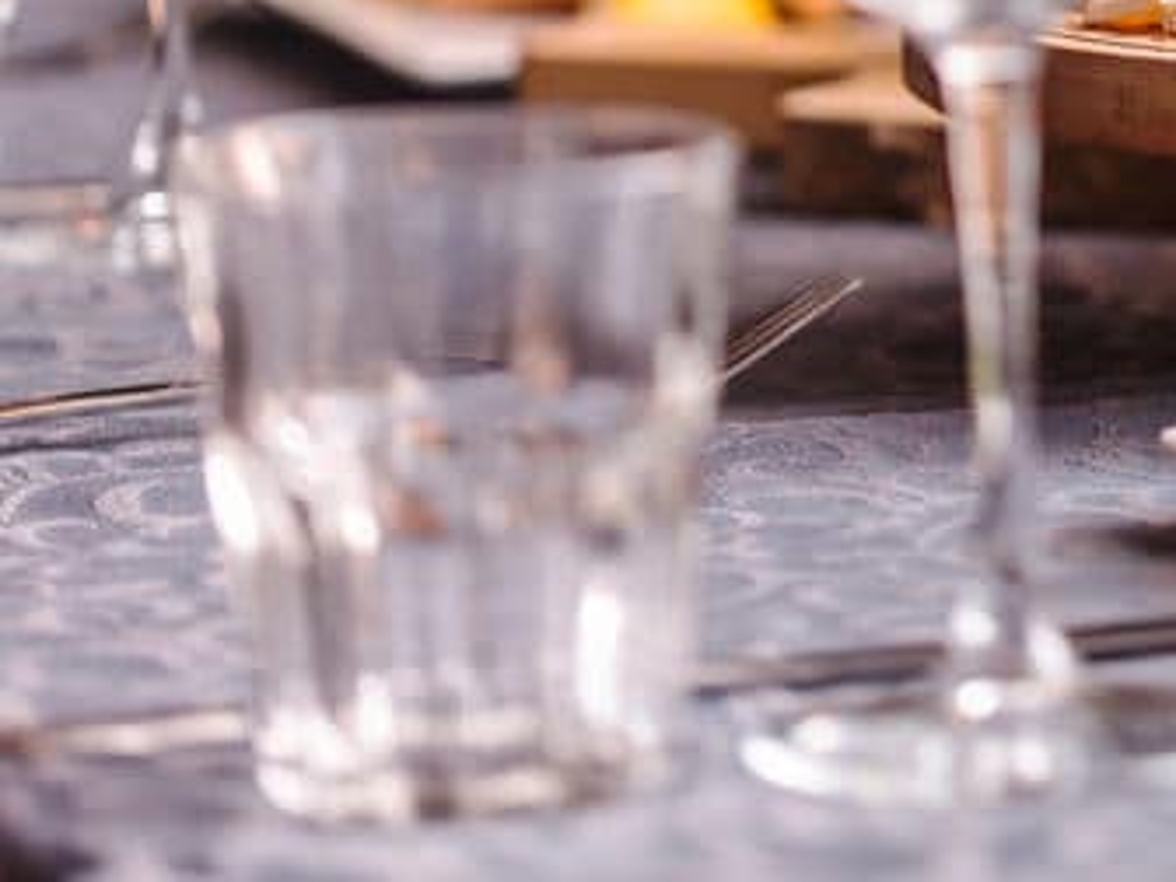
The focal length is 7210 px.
The real width of the short glass @ x=456, y=439 is roughly 7.0 centimetres.
The length of the short glass @ x=456, y=439 is about 10.1 centimetres.
The camera's distance to the short glass @ x=456, y=439 comes out to 102.9 centimetres.
